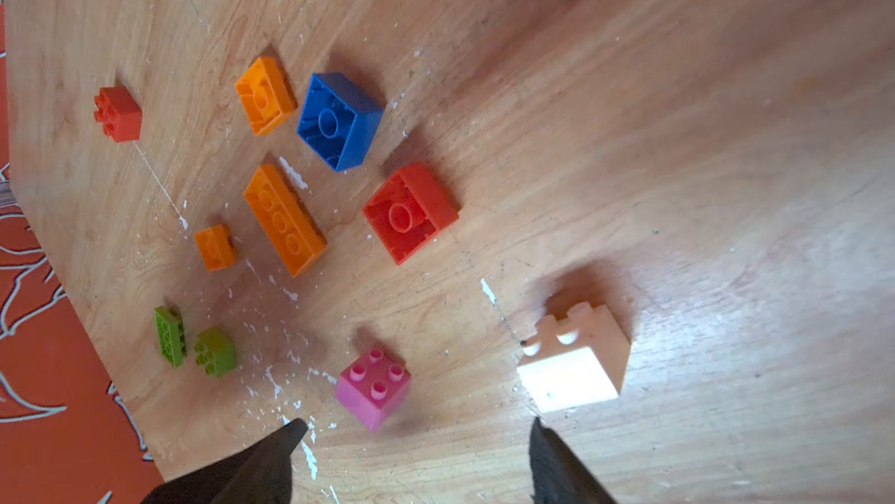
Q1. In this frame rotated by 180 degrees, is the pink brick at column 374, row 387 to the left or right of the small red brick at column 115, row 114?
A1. left

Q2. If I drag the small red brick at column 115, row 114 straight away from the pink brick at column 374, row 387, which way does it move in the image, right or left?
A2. left

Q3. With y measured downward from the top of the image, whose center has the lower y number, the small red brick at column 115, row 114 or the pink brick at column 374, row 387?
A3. the small red brick

